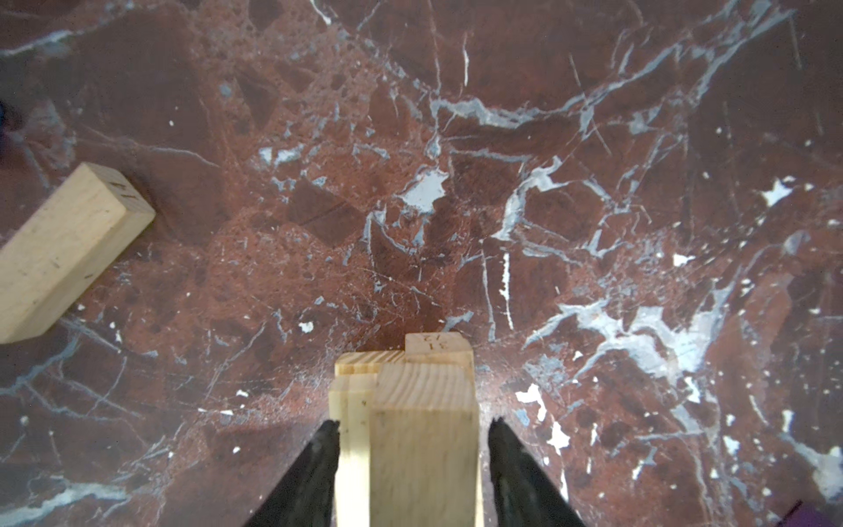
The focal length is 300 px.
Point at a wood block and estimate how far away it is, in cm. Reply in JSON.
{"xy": [426, 412], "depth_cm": 7.5}
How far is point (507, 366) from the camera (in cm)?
13.8
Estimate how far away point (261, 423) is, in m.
0.139
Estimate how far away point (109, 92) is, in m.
0.128
